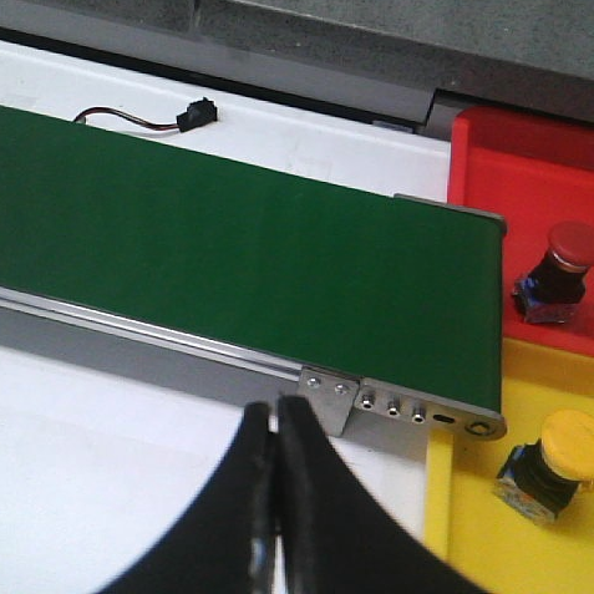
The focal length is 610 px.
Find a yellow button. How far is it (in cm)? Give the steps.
Position in the image: (578, 450)
Endpoints: (579, 411), (579, 481)
Apparent size = 481 - 411 = 70 px
True size: about 3.6 cm
Distance = focal length * true size / apparent size = 610 * 3.6 / 70 = 31.4 cm
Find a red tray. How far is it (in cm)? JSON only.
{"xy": [537, 171], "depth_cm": 56.0}
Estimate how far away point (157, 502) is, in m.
0.35
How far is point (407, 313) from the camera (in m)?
0.37
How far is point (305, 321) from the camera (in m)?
0.36
